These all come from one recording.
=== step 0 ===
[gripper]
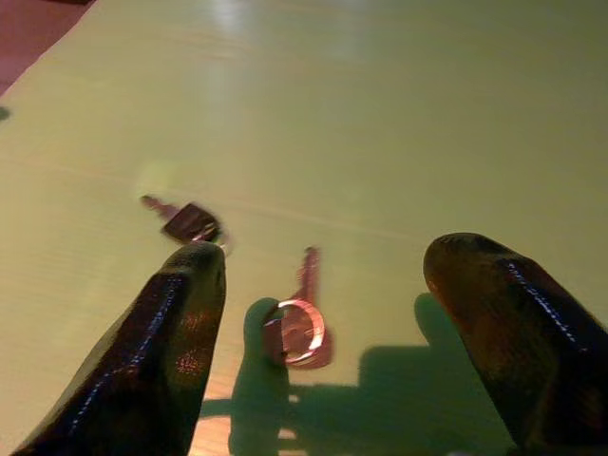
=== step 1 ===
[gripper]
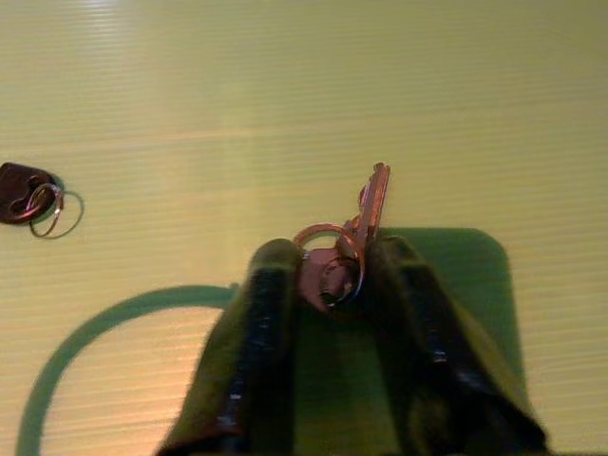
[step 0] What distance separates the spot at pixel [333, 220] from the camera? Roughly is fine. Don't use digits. seventeen centimetres
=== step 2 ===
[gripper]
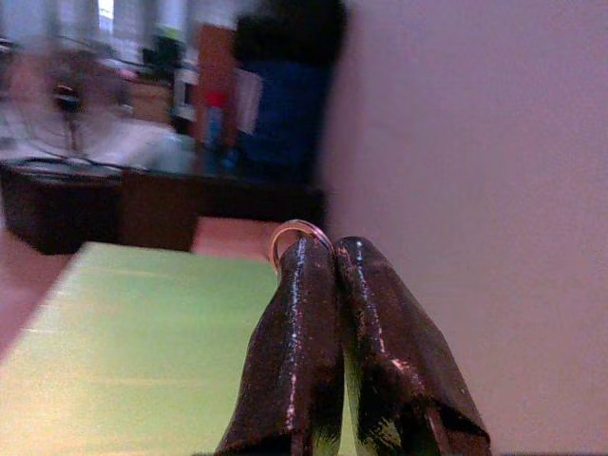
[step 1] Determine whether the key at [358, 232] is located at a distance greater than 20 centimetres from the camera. no
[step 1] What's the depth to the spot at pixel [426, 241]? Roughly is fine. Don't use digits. eleven centimetres
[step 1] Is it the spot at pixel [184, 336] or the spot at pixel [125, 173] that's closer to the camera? the spot at pixel [184, 336]
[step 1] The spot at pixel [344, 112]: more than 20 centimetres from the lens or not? no
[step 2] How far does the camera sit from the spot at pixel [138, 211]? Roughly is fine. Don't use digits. ninety-three centimetres
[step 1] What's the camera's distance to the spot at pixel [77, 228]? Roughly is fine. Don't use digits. twelve centimetres
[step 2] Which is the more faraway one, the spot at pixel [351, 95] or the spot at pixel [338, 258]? the spot at pixel [351, 95]
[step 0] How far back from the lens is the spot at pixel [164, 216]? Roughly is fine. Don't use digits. seventeen centimetres
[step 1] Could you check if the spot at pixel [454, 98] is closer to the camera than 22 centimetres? yes
